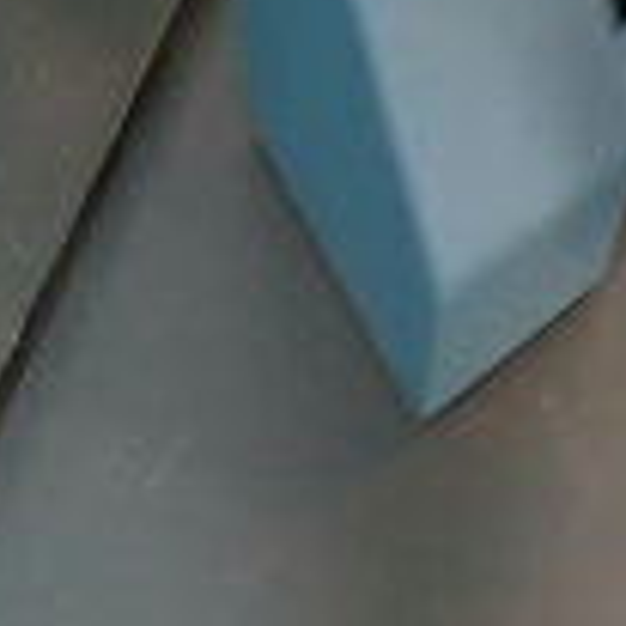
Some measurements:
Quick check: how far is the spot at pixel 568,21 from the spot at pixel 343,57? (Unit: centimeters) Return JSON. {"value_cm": 3.4}
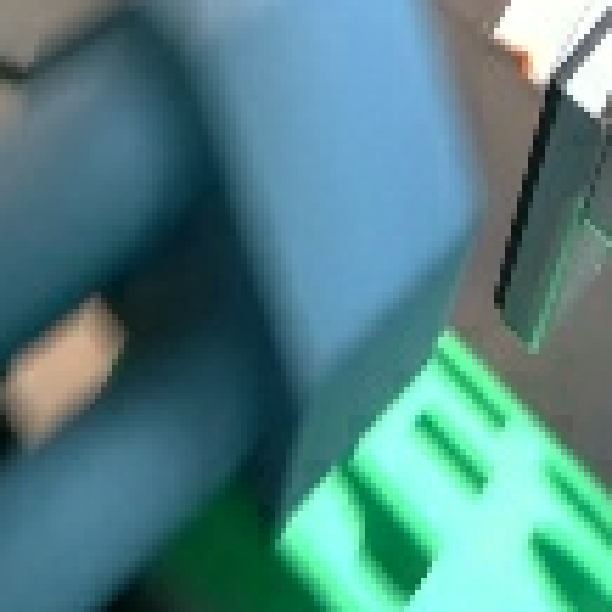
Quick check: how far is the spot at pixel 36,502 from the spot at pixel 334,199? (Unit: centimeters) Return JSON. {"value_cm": 4.8}
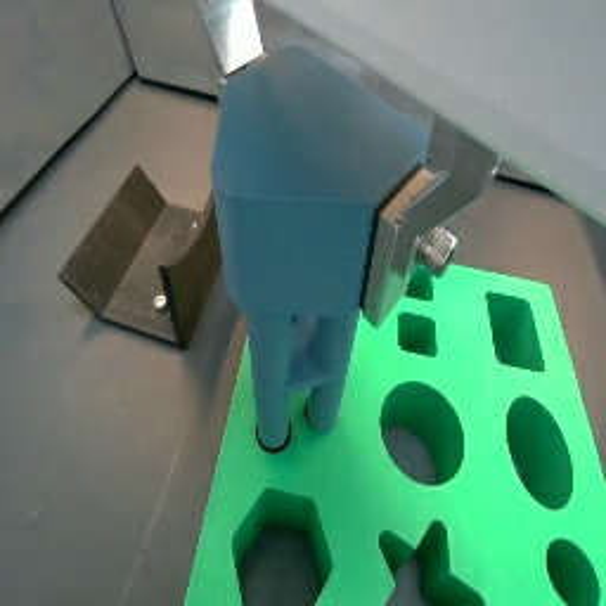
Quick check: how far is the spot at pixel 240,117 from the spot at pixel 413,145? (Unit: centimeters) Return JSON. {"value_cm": 5.9}
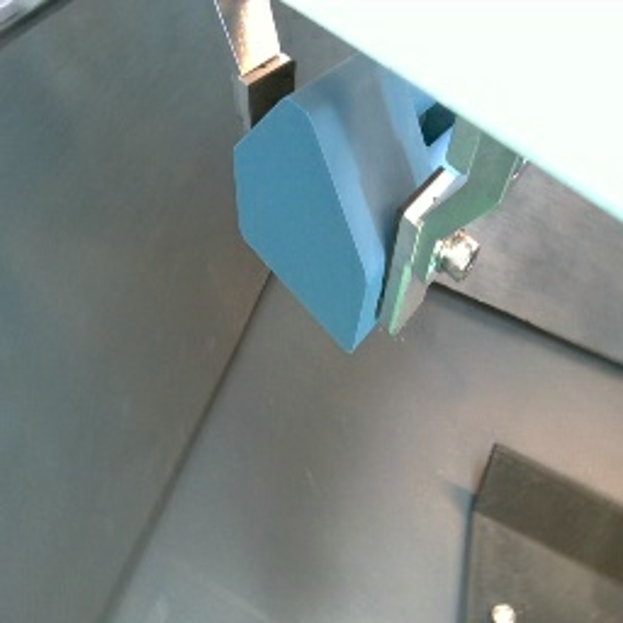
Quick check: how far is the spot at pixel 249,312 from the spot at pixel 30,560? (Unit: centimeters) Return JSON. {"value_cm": 19.2}
